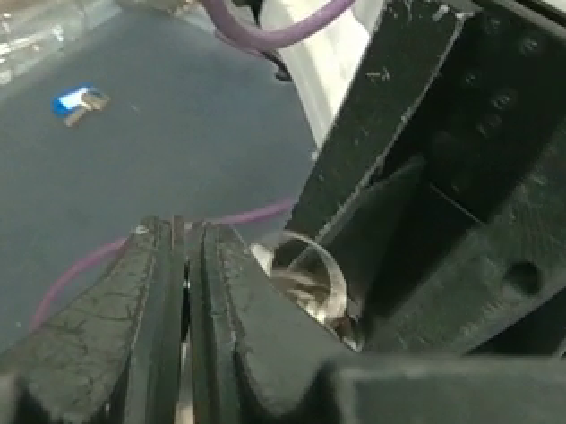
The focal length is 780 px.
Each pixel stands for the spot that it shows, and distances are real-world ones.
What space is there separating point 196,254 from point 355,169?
0.067m

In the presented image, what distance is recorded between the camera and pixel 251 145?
70.2 centimetres

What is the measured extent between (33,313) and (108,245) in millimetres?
82

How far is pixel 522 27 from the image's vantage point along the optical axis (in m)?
0.178

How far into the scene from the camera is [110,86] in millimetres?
744

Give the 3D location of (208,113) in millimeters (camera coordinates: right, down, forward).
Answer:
(-71, -94, 729)

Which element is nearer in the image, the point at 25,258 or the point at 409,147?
the point at 409,147

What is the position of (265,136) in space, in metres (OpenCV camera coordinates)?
(-0.017, -0.069, 0.711)

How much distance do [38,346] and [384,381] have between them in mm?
58

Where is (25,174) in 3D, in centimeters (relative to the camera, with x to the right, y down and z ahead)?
(-22.3, -3.2, 65.6)

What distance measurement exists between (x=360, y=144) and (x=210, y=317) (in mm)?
96

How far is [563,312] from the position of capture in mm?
186

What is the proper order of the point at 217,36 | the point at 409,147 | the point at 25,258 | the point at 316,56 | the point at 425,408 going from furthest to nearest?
the point at 217,36 > the point at 25,258 > the point at 316,56 > the point at 409,147 > the point at 425,408

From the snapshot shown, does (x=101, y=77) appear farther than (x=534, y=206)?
Yes

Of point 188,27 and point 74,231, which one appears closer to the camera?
point 74,231

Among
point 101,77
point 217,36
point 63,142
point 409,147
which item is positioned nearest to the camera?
point 409,147

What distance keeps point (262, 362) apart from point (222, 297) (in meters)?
0.025

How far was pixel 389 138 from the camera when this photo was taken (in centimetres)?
18.6

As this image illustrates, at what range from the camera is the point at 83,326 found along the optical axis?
0.299 ft

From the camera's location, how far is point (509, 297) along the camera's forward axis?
17.1cm

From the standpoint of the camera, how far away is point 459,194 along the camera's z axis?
20.1 centimetres

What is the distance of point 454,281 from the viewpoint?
0.177m

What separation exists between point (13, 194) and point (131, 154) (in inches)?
4.27
